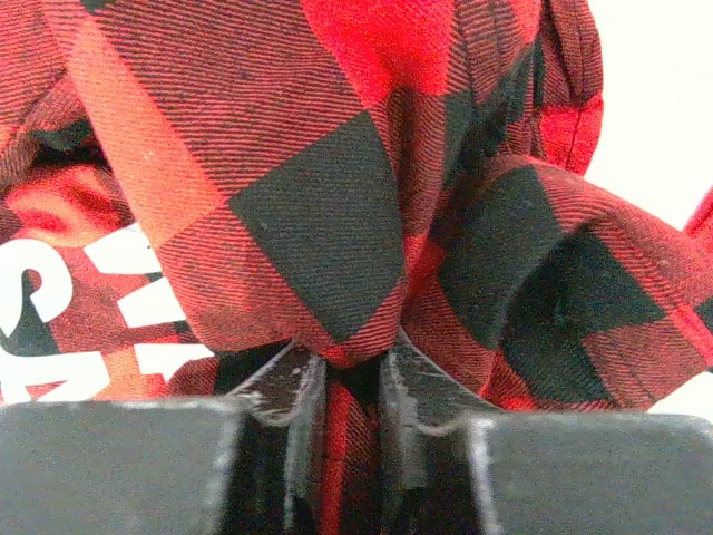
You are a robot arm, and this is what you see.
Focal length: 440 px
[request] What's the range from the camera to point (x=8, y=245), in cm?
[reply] 13.5 centimetres.
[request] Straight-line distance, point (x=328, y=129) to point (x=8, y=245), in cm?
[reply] 11.6 centimetres.
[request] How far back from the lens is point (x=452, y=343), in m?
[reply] 0.117 metres.
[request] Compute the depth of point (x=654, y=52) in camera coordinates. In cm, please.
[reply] 13.7 centimetres.
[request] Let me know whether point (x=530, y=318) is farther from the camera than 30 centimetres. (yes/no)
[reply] No.
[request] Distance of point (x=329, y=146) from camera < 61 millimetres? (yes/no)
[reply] No.
